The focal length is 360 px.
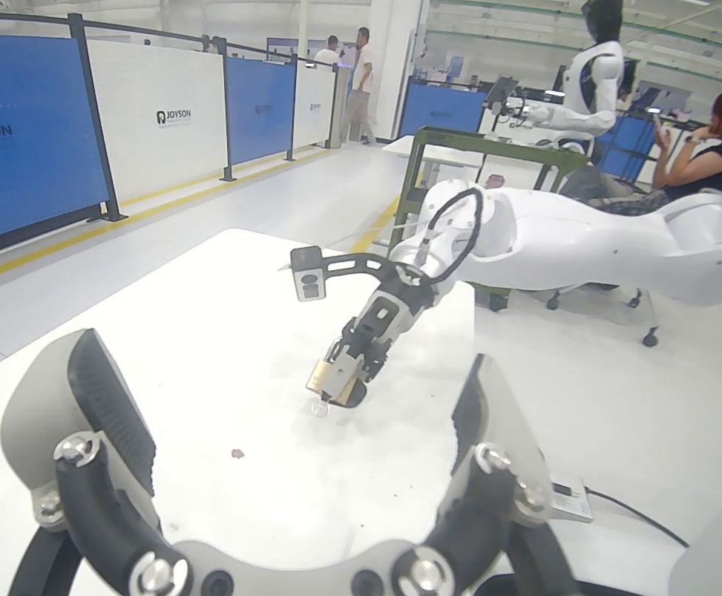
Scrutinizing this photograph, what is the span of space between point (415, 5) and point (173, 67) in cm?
315.7

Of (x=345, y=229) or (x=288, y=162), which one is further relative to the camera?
(x=288, y=162)

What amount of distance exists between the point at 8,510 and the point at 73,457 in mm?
333

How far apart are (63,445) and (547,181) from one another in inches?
90.16

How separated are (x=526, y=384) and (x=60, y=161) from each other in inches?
106.74

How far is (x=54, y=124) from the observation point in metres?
1.789

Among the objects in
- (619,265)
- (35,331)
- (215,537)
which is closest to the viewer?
(215,537)

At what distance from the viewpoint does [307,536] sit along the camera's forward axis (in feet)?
0.942

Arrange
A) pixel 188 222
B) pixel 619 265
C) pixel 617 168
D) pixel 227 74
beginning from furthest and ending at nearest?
1. pixel 617 168
2. pixel 227 74
3. pixel 188 222
4. pixel 619 265

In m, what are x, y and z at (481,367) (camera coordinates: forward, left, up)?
(0.115, -0.037, -0.022)

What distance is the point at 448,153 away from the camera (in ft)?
7.495

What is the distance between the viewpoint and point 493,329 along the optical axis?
5.976ft

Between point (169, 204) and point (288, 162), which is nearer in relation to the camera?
point (169, 204)

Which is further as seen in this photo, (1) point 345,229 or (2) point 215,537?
(1) point 345,229

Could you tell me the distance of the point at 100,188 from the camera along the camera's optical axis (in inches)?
85.65

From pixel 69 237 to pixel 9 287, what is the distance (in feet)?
2.025

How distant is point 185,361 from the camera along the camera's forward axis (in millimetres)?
446

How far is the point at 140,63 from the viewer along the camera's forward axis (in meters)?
2.307

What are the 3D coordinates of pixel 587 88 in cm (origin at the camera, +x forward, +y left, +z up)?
(212.2, -120.7, 111.6)

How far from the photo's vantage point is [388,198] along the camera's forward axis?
12.541 ft

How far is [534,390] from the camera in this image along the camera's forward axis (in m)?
1.488

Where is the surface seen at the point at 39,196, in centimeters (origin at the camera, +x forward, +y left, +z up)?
(179.1, 182.7, 60.7)

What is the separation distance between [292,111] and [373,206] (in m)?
1.821
